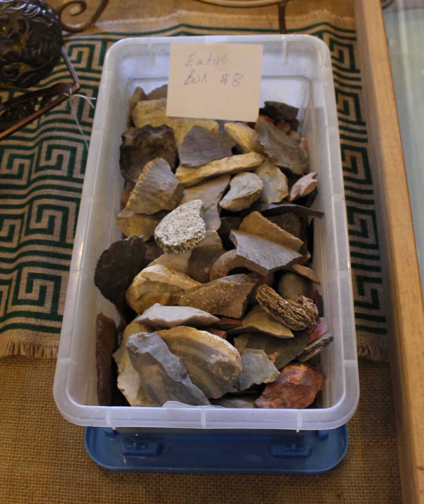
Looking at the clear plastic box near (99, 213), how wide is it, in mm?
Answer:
212mm
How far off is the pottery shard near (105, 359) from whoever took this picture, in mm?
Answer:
545mm
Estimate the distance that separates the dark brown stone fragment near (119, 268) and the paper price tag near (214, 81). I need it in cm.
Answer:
19.3cm
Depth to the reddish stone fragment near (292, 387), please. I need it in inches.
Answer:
21.0in
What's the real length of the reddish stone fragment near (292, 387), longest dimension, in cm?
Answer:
5.3cm
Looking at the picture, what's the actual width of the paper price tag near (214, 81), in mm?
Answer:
78mm
